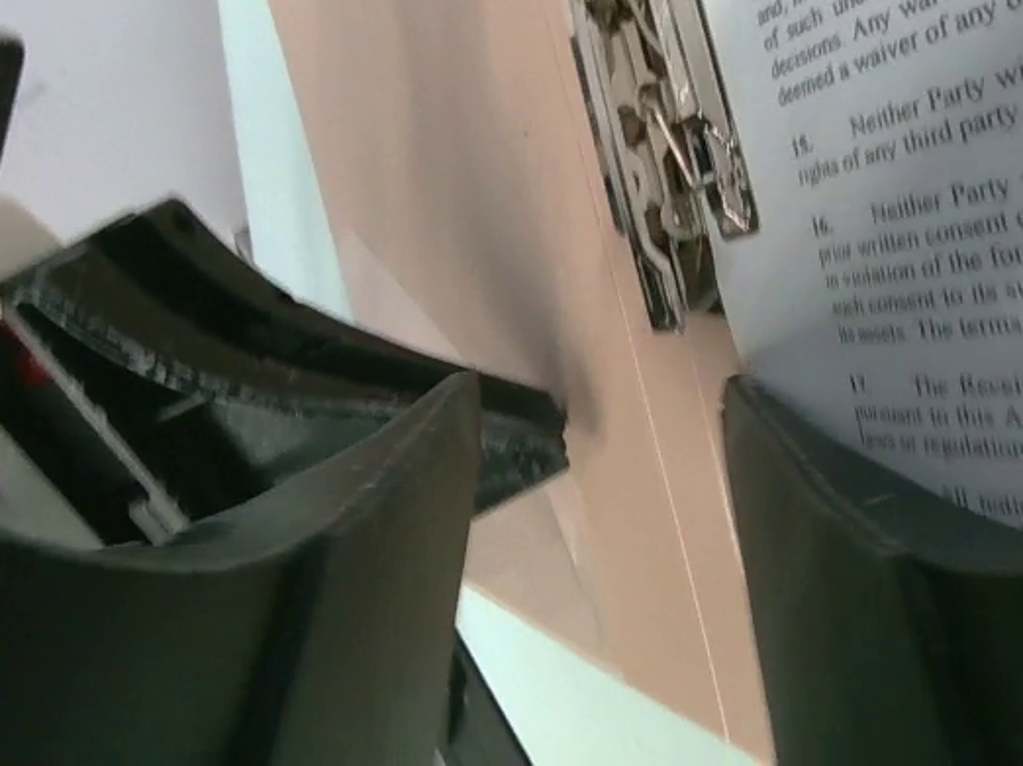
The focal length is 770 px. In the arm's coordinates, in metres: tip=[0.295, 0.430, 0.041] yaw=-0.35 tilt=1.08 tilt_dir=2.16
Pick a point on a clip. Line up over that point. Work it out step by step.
Clip: at (649, 143)
Spot straight below the gripper: (694, 353)
Gap right in the picture ≈ -0.012 m
Gap up in the picture ≈ 0.044 m
Picture right, in the arm's axes = (cos(yaw), sin(yaw)) = (cos(-0.35), sin(-0.35)) = (0.939, -0.343)
Picture up, in the arm's axes = (-sin(yaw), cos(yaw)) = (0.343, 0.939)
Move = gap right × picture right + gap up × picture up = -0.012 × (0.939, -0.343) + 0.044 × (0.343, 0.939) = (0.004, 0.045) m
Goal = tip + move = (0.295, 0.430) + (0.004, 0.045) = (0.299, 0.475) m
Distance to move = √(0.004² + 0.045²) = 0.045 m
Already lined up (within 0.02 m)? 0.045 ≥ 0.02, so no
